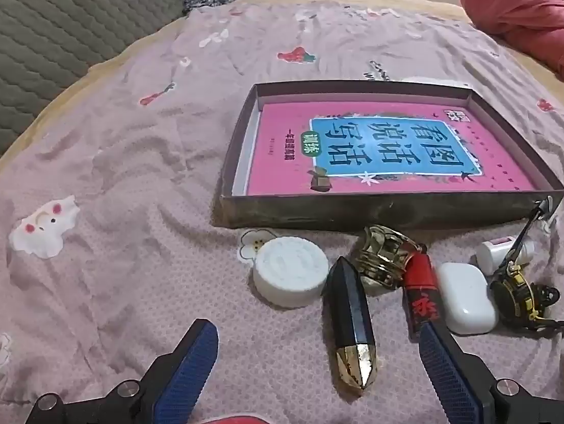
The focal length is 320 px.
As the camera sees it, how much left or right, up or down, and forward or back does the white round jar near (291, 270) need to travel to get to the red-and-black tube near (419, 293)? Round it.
right 9 cm, down 2 cm, forward 0 cm
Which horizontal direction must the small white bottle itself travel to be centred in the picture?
left
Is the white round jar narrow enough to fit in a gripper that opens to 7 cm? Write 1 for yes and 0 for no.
1
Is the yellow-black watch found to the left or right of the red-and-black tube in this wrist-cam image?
right
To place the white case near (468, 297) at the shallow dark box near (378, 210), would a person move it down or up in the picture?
up
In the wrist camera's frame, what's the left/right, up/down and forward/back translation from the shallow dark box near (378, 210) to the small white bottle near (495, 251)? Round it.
right 9 cm, down 3 cm, back 1 cm
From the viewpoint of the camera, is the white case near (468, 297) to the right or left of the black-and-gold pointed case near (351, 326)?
right
